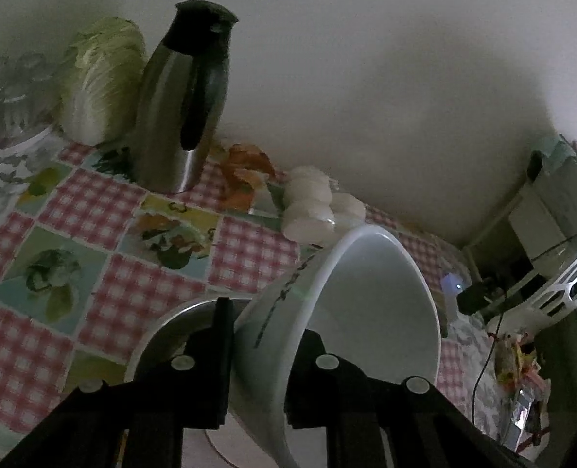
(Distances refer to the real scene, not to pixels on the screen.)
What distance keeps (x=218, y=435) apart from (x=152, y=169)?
1.155ft

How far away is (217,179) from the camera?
1.618 feet

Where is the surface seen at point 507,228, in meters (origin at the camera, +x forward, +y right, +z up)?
(0.699, 0.643, 0.013)

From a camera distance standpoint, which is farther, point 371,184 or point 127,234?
point 371,184

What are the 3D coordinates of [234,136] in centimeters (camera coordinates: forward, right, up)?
(57.0, -10.6, 19.6)

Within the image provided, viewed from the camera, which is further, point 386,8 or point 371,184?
point 371,184

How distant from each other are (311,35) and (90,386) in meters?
0.54

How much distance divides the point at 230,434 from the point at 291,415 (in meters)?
0.22

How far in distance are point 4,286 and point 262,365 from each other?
0.34 meters

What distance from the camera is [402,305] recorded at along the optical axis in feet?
0.49

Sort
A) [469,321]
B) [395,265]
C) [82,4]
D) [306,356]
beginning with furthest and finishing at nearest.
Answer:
[469,321]
[82,4]
[395,265]
[306,356]

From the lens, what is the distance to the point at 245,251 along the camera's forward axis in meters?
0.42

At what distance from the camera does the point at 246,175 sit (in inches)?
18.13

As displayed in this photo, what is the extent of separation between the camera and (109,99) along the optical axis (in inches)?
13.18

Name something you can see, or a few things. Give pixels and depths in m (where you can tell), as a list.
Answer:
- large white bowl (373, 309): 0.157 m
- cabbage (101, 76): 0.300 m
- round grey dish (174, 324): 0.256 m
- steel thermos jug (183, 110)

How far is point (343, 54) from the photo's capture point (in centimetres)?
45.6

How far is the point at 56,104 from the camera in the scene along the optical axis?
32.0cm

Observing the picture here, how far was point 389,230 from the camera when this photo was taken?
0.63 meters
